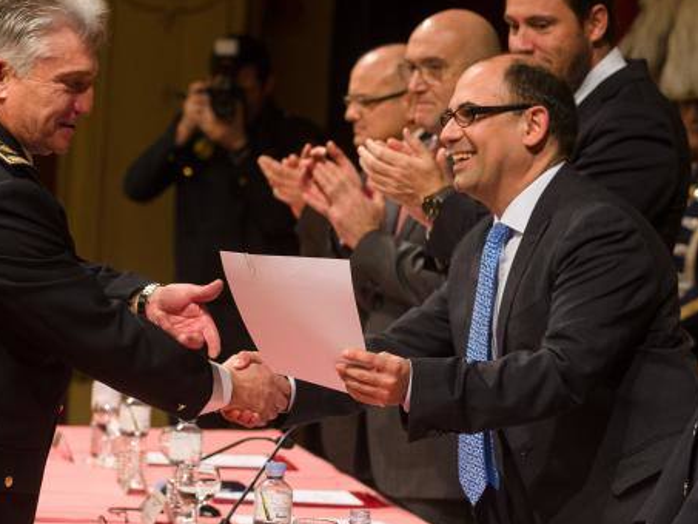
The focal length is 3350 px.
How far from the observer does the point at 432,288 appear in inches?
270

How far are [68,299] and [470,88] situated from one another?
1.30 m

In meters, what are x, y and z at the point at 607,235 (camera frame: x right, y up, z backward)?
(0.40, 0.04, -5.13)

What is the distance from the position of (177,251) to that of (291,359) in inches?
225

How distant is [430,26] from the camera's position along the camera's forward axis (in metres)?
7.73

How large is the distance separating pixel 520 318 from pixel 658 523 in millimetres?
883

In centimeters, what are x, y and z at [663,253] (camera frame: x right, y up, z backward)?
(49, 1, -525)

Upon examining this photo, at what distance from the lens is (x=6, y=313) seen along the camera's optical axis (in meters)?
4.36

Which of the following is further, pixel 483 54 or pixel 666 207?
pixel 483 54

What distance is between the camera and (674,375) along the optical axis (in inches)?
204

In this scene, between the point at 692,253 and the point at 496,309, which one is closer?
the point at 496,309

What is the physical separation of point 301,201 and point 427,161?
1.07 metres

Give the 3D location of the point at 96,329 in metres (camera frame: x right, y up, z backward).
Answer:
(-0.34, -0.09, -4.49)

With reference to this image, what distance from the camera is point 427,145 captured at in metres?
7.27

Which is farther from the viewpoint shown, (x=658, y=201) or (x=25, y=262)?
(x=658, y=201)

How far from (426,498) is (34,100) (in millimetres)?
2328

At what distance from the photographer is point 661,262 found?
17.1ft

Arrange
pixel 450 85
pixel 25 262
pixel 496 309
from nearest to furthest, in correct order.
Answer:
pixel 25 262
pixel 496 309
pixel 450 85

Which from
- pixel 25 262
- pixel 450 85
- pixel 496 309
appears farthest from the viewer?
pixel 450 85

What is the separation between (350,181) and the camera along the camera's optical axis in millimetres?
7253

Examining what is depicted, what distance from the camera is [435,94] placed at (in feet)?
25.1

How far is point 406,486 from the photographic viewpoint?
6.78 metres

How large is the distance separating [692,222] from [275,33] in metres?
6.86
